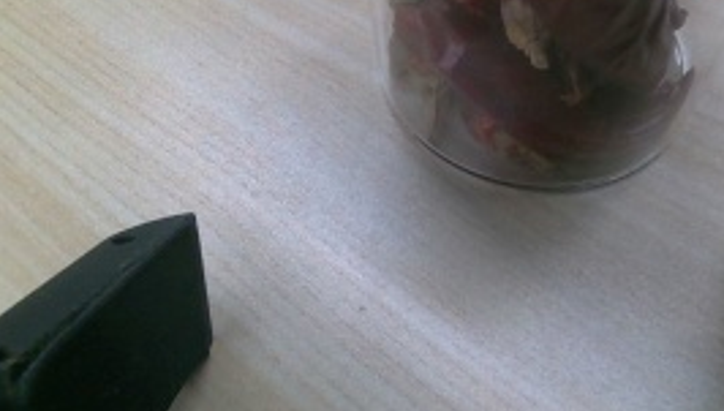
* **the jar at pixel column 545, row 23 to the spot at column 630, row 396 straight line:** 59 mm
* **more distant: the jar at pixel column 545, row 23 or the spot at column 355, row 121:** the spot at column 355, row 121
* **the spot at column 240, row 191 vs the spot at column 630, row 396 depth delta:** 25 mm
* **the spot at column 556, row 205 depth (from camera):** 105 mm
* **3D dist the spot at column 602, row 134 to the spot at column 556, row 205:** 17 mm
